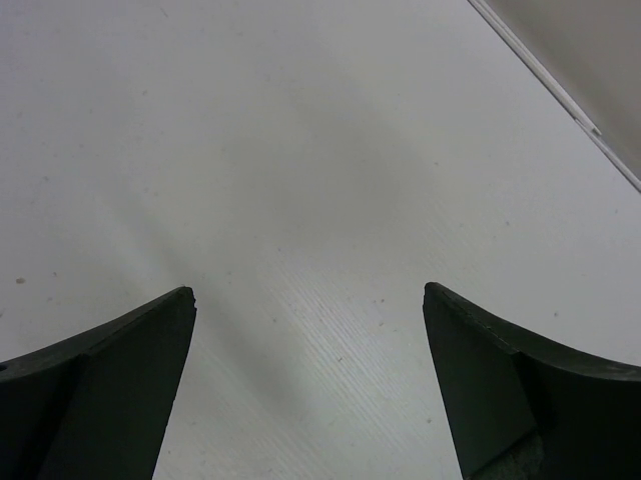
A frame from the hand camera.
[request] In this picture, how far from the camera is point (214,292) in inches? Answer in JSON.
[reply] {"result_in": 12.0}
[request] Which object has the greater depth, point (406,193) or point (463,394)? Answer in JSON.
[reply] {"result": "point (406,193)"}
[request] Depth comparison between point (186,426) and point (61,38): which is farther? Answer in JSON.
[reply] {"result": "point (61,38)"}
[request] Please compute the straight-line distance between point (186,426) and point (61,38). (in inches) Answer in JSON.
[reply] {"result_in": 12.9}
